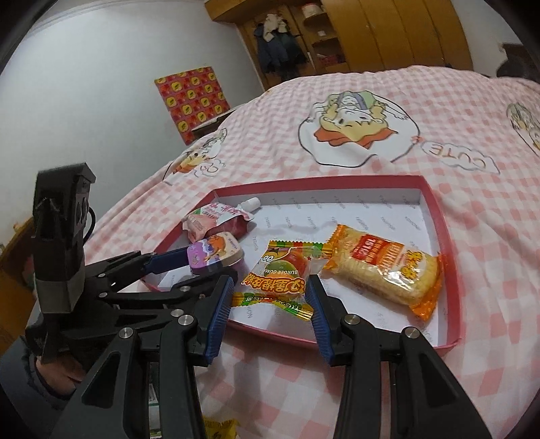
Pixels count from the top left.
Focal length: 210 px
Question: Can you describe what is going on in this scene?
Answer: A black gripper is holding a small shiny packet above an open box that has several other wrapped items in it. The box rests on bedding printed with cartoon characters, and there is wooden furniture in the background.

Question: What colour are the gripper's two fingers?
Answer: The gripper's fingers are black.

Question: nearer the camera? the point at (385,267) or the point at (314,52)
Tell me briefly.
Answer: The point at (385,267) is in front.

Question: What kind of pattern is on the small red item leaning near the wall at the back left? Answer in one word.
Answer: Dotted

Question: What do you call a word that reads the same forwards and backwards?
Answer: A word that reads the same in both directions is called a palindrome.

